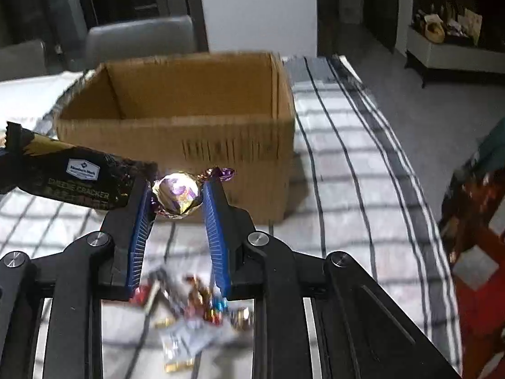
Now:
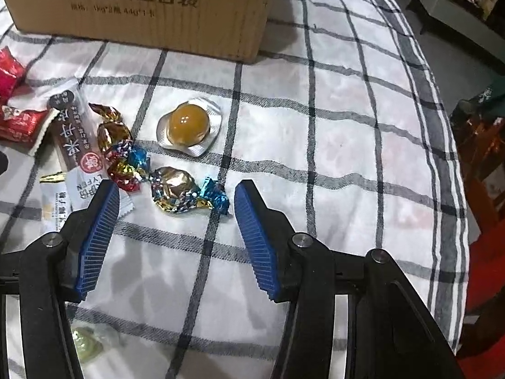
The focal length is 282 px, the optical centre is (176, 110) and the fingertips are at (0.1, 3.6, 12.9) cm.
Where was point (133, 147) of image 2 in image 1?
[215, 300]
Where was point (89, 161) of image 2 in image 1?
[190, 312]
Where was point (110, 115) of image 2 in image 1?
[194, 282]
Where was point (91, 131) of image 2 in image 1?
[185, 294]
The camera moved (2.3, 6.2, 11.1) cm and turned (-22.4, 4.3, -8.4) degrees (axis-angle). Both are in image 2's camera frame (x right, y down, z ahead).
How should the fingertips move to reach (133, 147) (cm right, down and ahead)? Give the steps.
Same point in image 1: (215, 300)
Lens distortion: large, but it mostly cancels out here
With the camera's turn undone = (215, 300) rotated by (22.4, -4.3, 8.4) degrees = (173, 169)
Shift in x = 173 - 133 = 40 px
Pixels from centre = 173 - 176 = -3 px
Depth = (focal length × move right - pixels from centre × move ahead) / shift = (282 × 2.3 - (-3) × 11.1) / 40 = (648.6 - (-33.3)) / 40 = 681.9 / 40 = 17.0 cm
Right of the camera = (x - centre x) × depth / focal length = (133 - 176) × 17.0 / 282 = -2.6 cm
Down from the camera = (y - centre y) × depth / focal length = (147 - 110) × 17.0 / 282 = 2.2 cm
From the fingertips = (right, down, depth) - fingertips = (-2.6, 2.2, 17.0) - (0.1, 3.6, 12.9) = (-2.7, -1.4, 4.1) cm
Between the fingers? no
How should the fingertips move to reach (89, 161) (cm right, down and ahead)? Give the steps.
Same point in image 1: (190, 312)
Lens distortion: large, but it mostly cancels out here
With the camera's turn undone = (190, 312) rotated by (22.4, -4.3, 8.4) degrees = (151, 175)
Shift in x = 151 - 89 = 62 px
Pixels from centre = 151 - 176 = -25 px
Depth = (focal length × move right - pixels from centre × move ahead) / shift = (282 × 2.3 - (-25) × 11.1) / 62 = (648.6 - (-277.5)) / 62 = 926.1 / 62 = 14.9 cm
Right of the camera ≈ -4.8 cm
Down from the camera ≈ 2.9 cm
From the fingertips = (right, down, depth) - fingertips = (-4.8, 2.9, 14.9) - (0.1, 3.6, 12.9) = (-4.9, -0.7, 2.0) cm
Between the fingers? no
